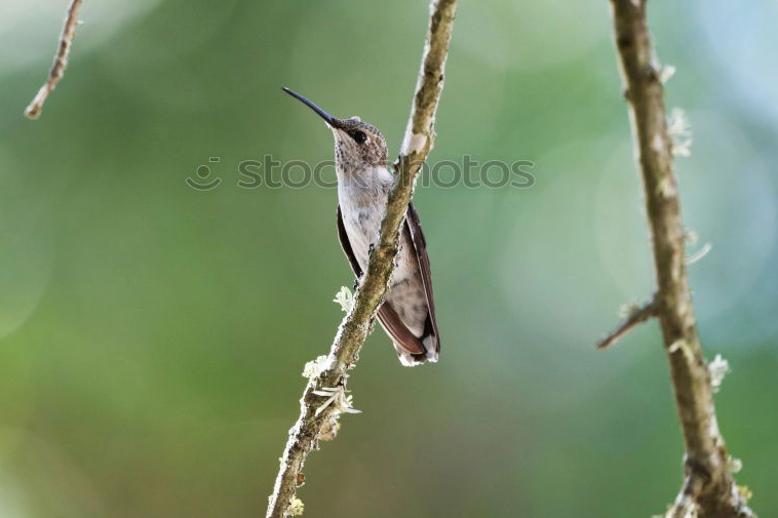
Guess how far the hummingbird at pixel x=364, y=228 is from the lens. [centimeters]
In camera coordinates, the hummingbird at pixel x=364, y=228 has a depth of 39.6 cm.
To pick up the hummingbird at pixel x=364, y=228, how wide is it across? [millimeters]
Width-wise, the hummingbird at pixel x=364, y=228 comes in at 24 mm.
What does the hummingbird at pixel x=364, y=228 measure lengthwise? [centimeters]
In the real world, the longest dimension of the hummingbird at pixel x=364, y=228 is about 9.2 cm.
